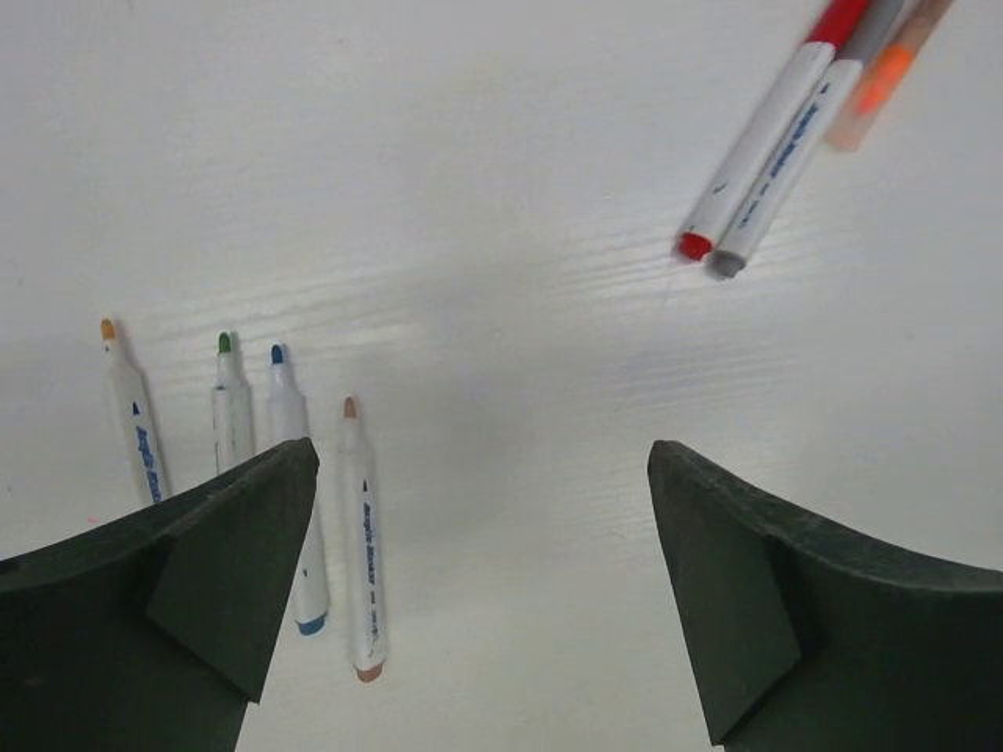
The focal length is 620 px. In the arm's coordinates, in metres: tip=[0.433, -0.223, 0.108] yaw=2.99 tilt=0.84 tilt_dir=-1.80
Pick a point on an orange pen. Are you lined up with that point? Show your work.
Orange pen: at (889, 69)
Going straight down, the gripper lands at: (471, 412)
Gap right in the image ≈ 0.160 m
Gap up in the image ≈ 0.132 m
Image right, in the arm's axes = (cos(yaw), sin(yaw)) = (cos(2.99), sin(2.99)) = (-0.989, 0.151)
Image up, in the arm's axes = (-sin(yaw), cos(yaw)) = (-0.151, -0.989)
Move = gap right × image right + gap up × image up = 0.160 × (-0.989, 0.151) + 0.132 × (-0.151, -0.989) = (-0.178, -0.106) m
New position = tip + move = (0.433, -0.223) + (-0.178, -0.106) = (0.255, -0.329) m
Length of the move = √((-0.178)² + (-0.106)²) = 0.207 m
Lined up (within 0.02 m)? 0.207 ≥ 0.02, so no
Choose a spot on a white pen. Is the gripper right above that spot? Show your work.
White pen: at (361, 520)
Going straight down, the gripper lands at: (471, 412)
Gap right in the image ≈ -0.044 m
Gap up in the image ≈ -0.042 m
Image right, in the arm's axes = (cos(yaw), sin(yaw)) = (cos(2.99), sin(2.99)) = (-0.989, 0.151)
Image up, in the arm's axes = (-sin(yaw), cos(yaw)) = (-0.151, -0.989)
Move = gap right × image right + gap up × image up = -0.044 × (-0.989, 0.151) + (-0.042) × (-0.151, -0.989) = (0.050, 0.035) m
New position = tip + move = (0.433, -0.223) + (0.050, 0.035) = (0.483, -0.188) m
Length of the move = √(0.050² + 0.035²) = 0.061 m
Lined up (within 0.02 m)? 0.061 ≥ 0.02, so no
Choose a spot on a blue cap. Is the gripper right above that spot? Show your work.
Blue cap: at (307, 627)
Going straight down, the gripper lands at: (471, 412)
Gap right in the image ≈ -0.066 m
Gap up in the image ≈ -0.085 m
Image right, in the arm's axes = (cos(yaw), sin(yaw)) = (cos(2.99), sin(2.99)) = (-0.989, 0.151)
Image up, in the arm's axes = (-sin(yaw), cos(yaw)) = (-0.151, -0.989)
Move = gap right × image right + gap up × image up = -0.066 × (-0.989, 0.151) + (-0.085) × (-0.151, -0.989) = (0.078, 0.074) m
New position = tip + move = (0.433, -0.223) + (0.078, 0.074) = (0.511, -0.149) m
Length of the move = √(0.078² + 0.074²) = 0.108 m
Lined up (within 0.02 m)? 0.108 ≥ 0.02, so no
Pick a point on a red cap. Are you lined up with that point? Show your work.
Red cap: at (840, 30)
Going straight down, the gripper lands at: (471, 412)
Gap right in the image ≈ 0.139 m
Gap up in the image ≈ 0.144 m
Image right, in the arm's axes = (cos(yaw), sin(yaw)) = (cos(2.99), sin(2.99)) = (-0.989, 0.151)
Image up, in the arm's axes = (-sin(yaw), cos(yaw)) = (-0.151, -0.989)
Move = gap right × image right + gap up × image up = 0.139 × (-0.989, 0.151) + 0.144 × (-0.151, -0.989) = (-0.159, -0.121) m
New position = tip + move = (0.433, -0.223) + (-0.159, -0.121) = (0.274, -0.344) m
Length of the move = √((-0.159)² + (-0.121)²) = 0.200 m
Lined up (within 0.02 m)? 0.200 ≥ 0.02, so no
